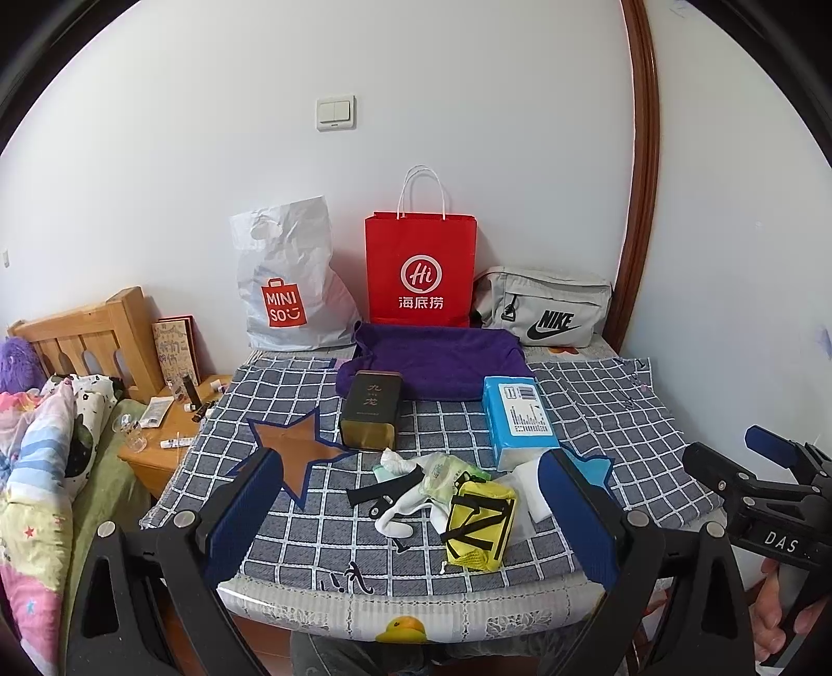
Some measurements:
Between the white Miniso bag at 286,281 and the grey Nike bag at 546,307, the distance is 562 millimeters.
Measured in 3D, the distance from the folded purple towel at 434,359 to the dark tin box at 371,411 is 258 millimeters.
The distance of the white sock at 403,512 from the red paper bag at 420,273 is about 475 millimeters.
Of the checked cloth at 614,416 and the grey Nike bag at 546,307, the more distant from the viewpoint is the grey Nike bag.
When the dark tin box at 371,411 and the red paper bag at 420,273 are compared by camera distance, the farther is the red paper bag.
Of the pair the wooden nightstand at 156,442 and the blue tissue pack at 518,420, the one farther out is the wooden nightstand.
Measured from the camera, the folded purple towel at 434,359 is 667 millimeters away.
